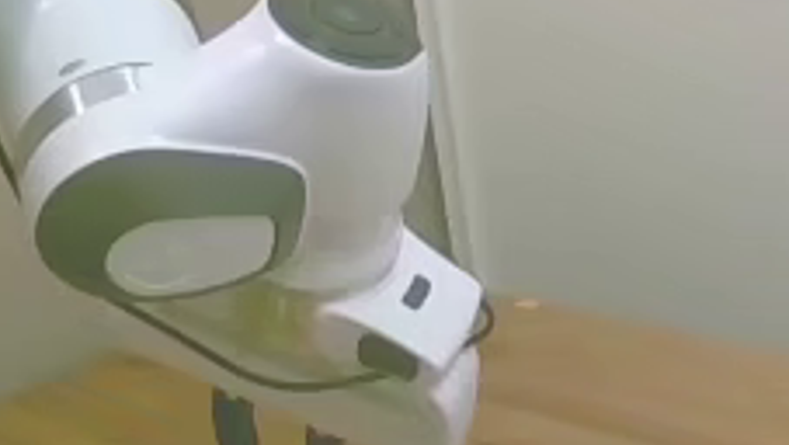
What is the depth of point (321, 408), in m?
0.711
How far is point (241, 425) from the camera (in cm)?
75.1
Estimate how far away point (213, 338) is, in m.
0.708
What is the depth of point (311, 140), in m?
0.576
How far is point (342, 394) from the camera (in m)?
0.701
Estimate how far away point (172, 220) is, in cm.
54.8
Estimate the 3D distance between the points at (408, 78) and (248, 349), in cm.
20.5
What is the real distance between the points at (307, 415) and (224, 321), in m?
0.068
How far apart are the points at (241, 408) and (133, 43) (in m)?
0.246
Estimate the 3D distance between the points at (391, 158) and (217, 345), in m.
0.181
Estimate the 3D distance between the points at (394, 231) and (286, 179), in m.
0.092
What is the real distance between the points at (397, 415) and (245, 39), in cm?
23.1
